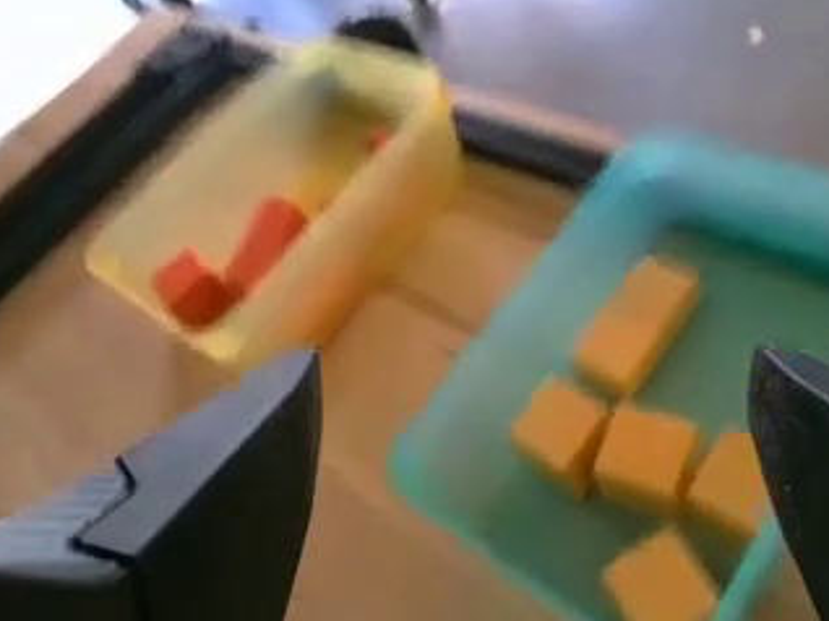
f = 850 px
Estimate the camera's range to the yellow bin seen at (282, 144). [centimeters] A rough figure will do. About 53 cm.
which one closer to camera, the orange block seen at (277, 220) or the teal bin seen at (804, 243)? The teal bin.
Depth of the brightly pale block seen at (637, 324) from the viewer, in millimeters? 368 mm.
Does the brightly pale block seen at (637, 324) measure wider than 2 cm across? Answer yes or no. yes
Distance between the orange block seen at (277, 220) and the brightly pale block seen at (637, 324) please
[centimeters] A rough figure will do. approx 22 cm
